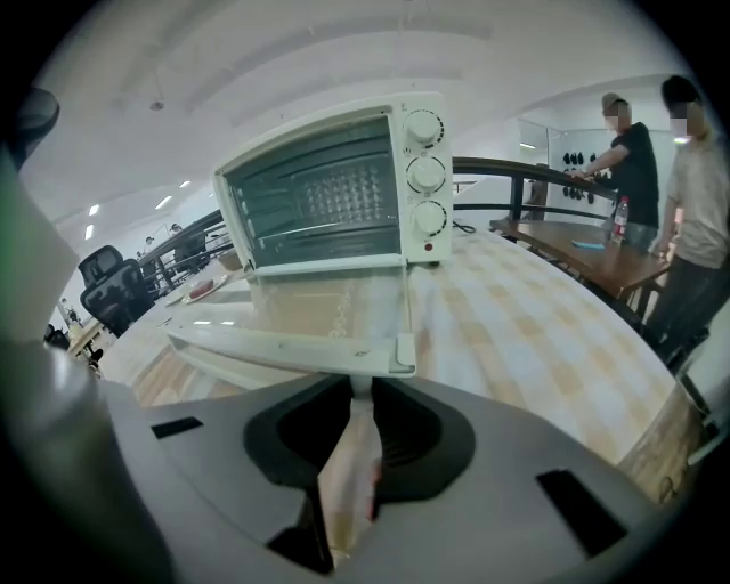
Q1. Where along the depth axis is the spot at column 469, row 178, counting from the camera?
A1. Close to 363.7 centimeters.

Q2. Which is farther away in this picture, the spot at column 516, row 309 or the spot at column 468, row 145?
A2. The spot at column 468, row 145 is more distant.

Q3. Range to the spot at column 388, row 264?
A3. The spot at column 388, row 264 sits about 28.7 centimeters away.

